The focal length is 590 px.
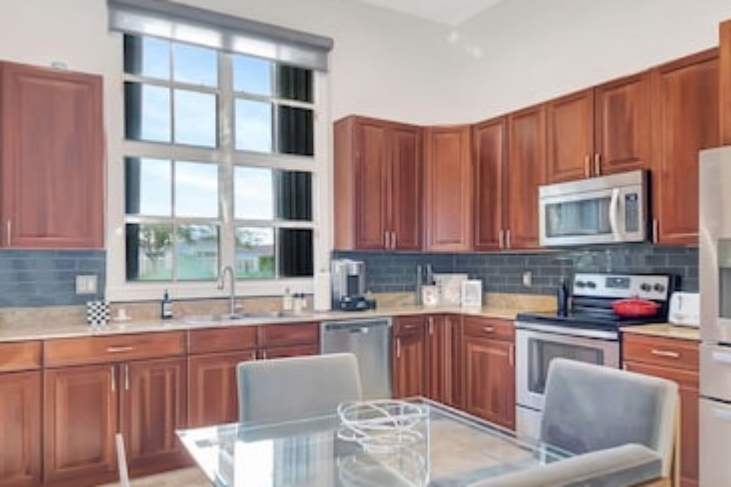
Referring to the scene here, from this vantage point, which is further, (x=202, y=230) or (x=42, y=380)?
(x=202, y=230)

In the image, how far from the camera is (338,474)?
67.7 inches

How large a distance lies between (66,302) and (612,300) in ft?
11.9

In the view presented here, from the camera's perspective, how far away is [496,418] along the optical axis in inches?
165

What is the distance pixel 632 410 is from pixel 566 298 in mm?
2422

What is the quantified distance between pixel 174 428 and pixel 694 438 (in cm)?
288

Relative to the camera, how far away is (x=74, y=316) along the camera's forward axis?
148 inches

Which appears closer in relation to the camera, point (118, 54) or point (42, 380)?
point (42, 380)

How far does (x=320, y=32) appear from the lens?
16.1ft

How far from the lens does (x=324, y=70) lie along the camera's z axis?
4.86 meters

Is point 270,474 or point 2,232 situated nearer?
point 270,474

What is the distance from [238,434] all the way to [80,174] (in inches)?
87.1

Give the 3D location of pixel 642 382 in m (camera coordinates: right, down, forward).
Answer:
(0.87, 0.44, 1.86)

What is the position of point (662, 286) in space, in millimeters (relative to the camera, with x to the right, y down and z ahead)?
(1894, 282, 3779)

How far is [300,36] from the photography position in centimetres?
470

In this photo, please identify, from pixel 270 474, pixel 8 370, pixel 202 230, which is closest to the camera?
pixel 270 474

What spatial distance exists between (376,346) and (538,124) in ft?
6.59

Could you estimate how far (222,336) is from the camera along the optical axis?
3653 mm

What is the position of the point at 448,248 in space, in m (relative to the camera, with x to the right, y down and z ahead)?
(0.68, 0.05, 4.89)

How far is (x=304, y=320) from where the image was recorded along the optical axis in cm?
398

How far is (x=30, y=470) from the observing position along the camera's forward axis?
305cm

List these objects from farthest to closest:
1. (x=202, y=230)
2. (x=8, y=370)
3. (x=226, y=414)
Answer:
(x=202, y=230)
(x=226, y=414)
(x=8, y=370)

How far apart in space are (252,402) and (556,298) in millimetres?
2981
